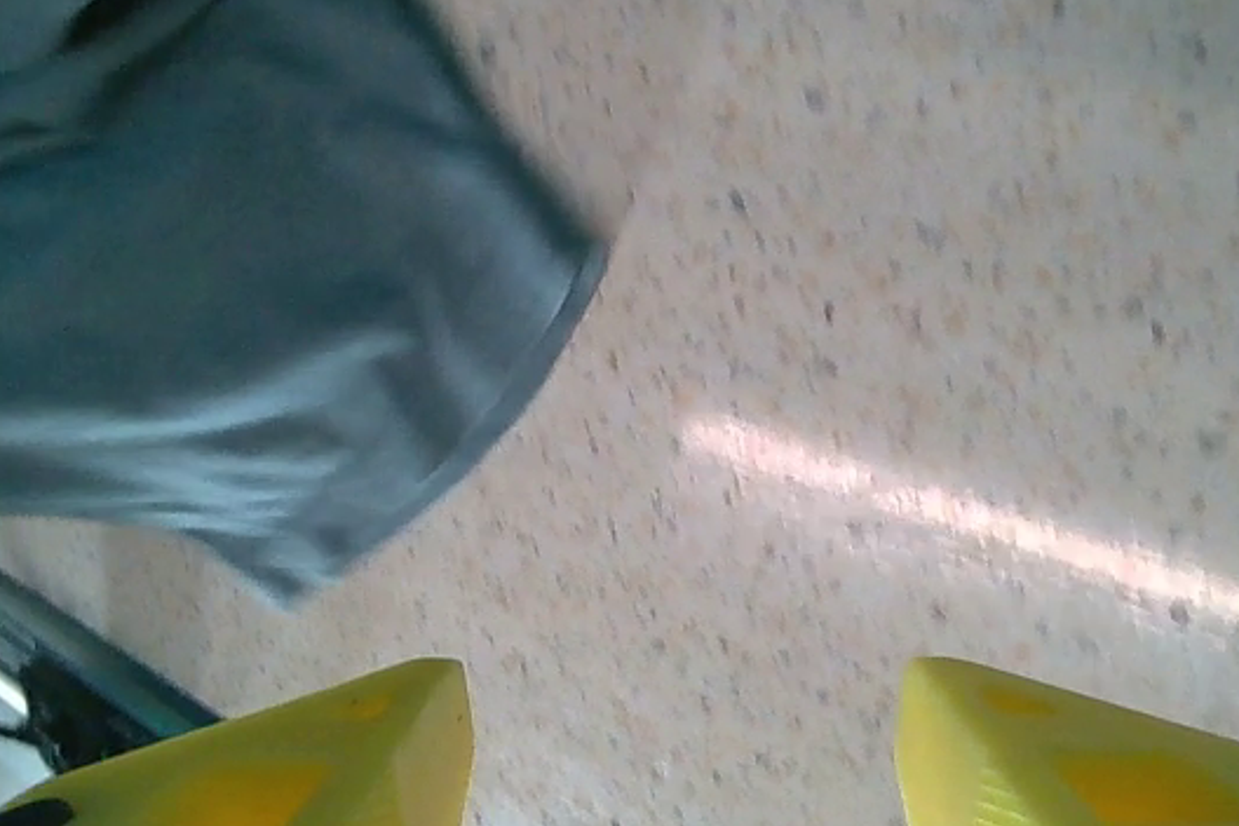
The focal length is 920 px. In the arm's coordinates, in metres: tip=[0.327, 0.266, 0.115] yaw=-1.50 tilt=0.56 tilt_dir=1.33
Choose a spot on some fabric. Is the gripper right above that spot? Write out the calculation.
Fabric: at (249, 280)
Spot straight below the gripper: (951, 402)
Offset right in the picture ≈ -0.198 m
Offset up in the picture ≈ 0.007 m
Picture right, in the arm's axes = (cos(yaw), sin(yaw)) = (cos(-1.50), sin(-1.50)) = (0.071, -0.997)
Picture up, in the arm's axes = (-sin(yaw), cos(yaw)) = (0.997, 0.071)
Move = offset right × picture right + offset up × picture up = -0.198 × (0.071, -0.997) + 0.007 × (0.997, 0.071) = (-0.007, 0.198) m
New position = tip + move = (0.327, 0.266) + (-0.007, 0.198) = (0.320, 0.464) m
Length of the move = √((-0.007)² + 0.198²) = 0.198 m
Lined up (within 0.02 m)? 0.198 ≥ 0.02, so no
